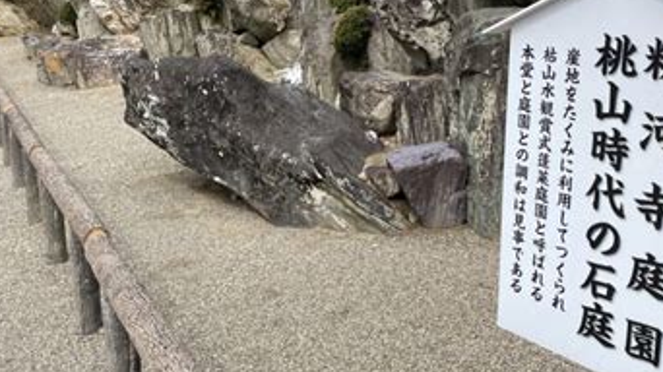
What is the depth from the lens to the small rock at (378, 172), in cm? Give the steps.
Edges: (374, 153), (392, 198)
True size across the view ≈ 35.0 cm
Size in pixels = √((392 - 374)² + (198 - 153)²) = 48 px
Focal length ≈ 700 px
Distance from the camera = focal length · true size / size in pixels = 700 · 35.0 / 48 = 510.4 cm
